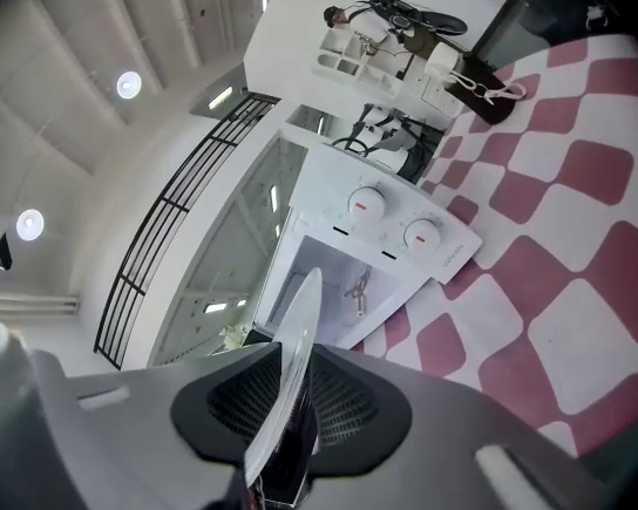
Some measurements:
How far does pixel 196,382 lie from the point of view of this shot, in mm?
about 50 mm

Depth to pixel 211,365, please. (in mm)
about 64 mm

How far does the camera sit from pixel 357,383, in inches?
about 2.6 in

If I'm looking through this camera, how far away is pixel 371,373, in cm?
about 7.0 cm

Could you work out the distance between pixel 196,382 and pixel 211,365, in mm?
about 15 mm

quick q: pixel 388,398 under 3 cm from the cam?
no

